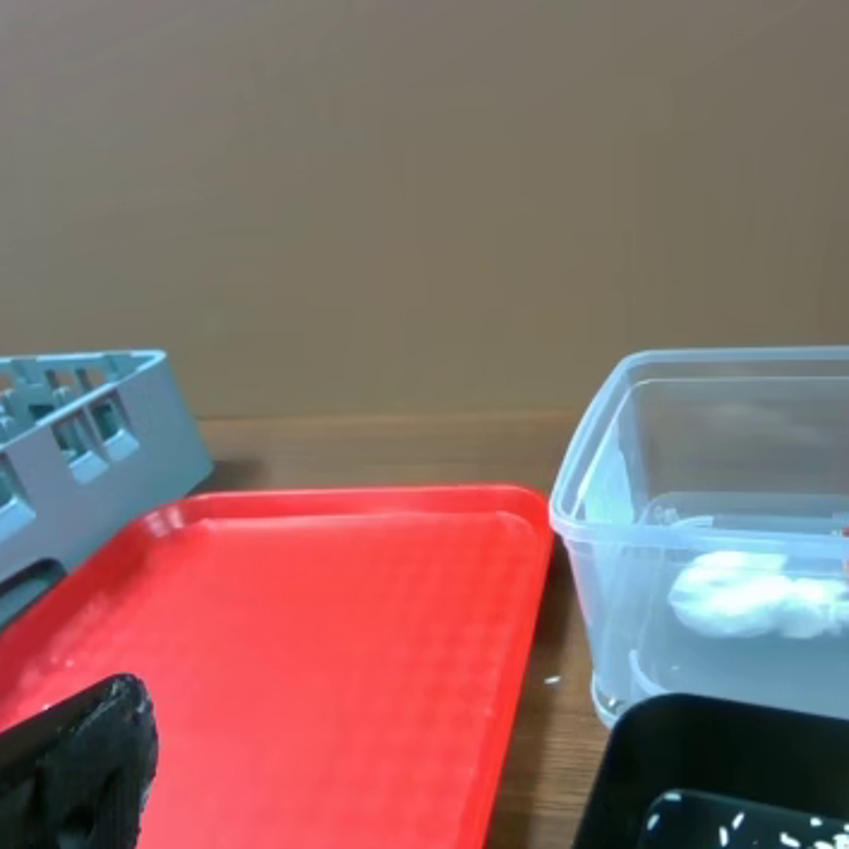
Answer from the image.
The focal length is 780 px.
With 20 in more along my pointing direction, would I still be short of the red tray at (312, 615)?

No

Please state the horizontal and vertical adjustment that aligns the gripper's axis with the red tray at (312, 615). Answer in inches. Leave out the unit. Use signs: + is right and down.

-5, 8

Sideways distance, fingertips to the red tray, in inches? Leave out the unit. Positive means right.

-5

